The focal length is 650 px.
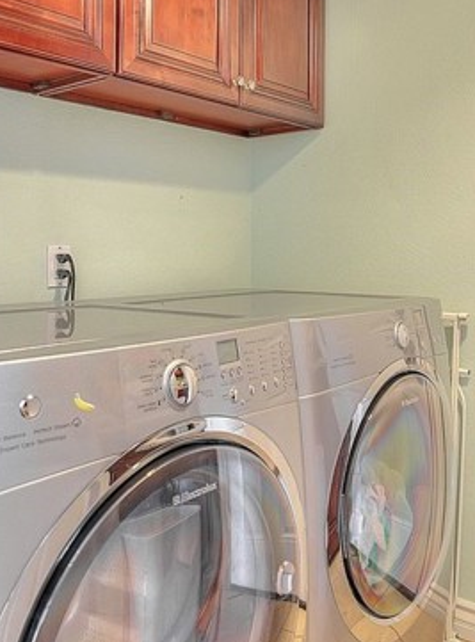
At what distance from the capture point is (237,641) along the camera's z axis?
120 cm

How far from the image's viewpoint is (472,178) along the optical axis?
1934 millimetres

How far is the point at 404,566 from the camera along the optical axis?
1.66 metres

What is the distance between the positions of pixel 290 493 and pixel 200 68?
46.0 inches

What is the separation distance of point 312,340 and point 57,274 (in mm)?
849

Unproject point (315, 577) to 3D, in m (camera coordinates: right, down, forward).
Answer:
(0.16, 0.51, 1.33)

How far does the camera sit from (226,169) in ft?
7.79

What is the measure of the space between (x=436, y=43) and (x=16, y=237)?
140 cm

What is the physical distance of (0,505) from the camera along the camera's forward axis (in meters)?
0.82

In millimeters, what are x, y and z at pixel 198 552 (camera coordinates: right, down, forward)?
(-66, 396, 1147)

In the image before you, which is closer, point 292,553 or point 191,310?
point 292,553

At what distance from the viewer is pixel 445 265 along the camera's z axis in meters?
2.02

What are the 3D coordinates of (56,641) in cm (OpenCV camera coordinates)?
(-25, 44, 93)

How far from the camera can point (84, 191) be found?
75.1 inches

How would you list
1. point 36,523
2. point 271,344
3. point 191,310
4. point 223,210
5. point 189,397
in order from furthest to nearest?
point 223,210 → point 191,310 → point 271,344 → point 189,397 → point 36,523

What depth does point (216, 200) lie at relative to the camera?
2337 millimetres

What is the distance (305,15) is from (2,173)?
114 cm

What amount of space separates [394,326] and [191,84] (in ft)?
2.79

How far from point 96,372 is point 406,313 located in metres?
0.94

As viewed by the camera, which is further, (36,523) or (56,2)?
(56,2)

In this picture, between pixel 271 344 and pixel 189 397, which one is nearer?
pixel 189 397

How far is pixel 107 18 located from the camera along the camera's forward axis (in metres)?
1.53

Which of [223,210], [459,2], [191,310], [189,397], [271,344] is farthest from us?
[223,210]
